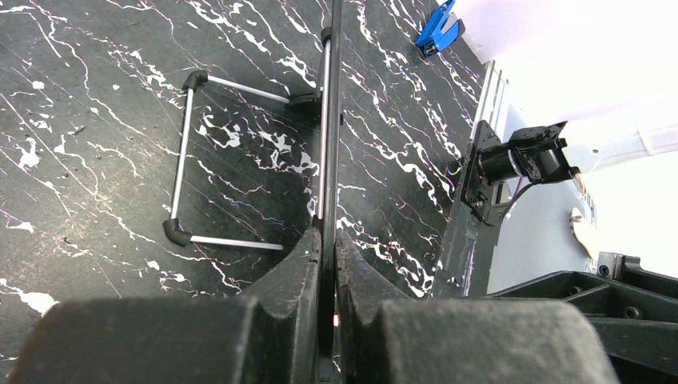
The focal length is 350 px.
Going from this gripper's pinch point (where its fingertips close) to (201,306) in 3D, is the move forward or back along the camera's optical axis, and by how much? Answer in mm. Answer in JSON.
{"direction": "back", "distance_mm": 117}

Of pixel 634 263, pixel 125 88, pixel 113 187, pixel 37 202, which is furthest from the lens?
pixel 125 88

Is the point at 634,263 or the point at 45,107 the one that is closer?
the point at 634,263

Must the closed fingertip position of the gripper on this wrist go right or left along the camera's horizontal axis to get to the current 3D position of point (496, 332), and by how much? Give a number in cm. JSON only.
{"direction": "right", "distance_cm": 1.7}

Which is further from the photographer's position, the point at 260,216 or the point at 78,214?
the point at 260,216

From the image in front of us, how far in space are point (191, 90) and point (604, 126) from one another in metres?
0.501

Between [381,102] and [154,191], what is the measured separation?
1.055ft

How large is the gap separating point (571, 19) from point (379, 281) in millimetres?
773

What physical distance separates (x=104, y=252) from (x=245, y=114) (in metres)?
0.175

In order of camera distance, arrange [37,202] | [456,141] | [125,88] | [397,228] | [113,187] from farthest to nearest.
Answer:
[456,141] → [397,228] → [125,88] → [113,187] → [37,202]

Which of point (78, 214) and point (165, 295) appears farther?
point (165, 295)

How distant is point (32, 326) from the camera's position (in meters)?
0.216

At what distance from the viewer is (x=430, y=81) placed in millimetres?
576

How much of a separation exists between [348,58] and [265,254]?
0.289 m

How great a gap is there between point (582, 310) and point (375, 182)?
0.289 m

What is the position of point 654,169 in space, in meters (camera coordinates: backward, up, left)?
(-0.892, 0.069, -0.842)

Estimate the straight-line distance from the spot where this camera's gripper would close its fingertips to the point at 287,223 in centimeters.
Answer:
20.4

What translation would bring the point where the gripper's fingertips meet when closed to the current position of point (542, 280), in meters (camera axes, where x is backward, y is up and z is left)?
(-0.041, -0.029, -0.119)

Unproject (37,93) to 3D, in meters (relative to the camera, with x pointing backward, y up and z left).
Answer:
(-0.245, 0.074, 0.212)

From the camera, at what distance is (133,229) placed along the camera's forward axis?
263mm

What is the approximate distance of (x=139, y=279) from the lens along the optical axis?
0.846 feet

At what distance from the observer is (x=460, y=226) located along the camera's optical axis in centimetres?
53.3

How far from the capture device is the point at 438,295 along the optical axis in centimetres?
46.7

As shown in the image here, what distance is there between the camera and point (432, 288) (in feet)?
1.516

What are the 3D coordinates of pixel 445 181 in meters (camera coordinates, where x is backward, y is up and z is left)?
(-0.537, 0.022, -0.176)

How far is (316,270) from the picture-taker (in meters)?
0.095

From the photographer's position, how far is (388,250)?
0.426 m
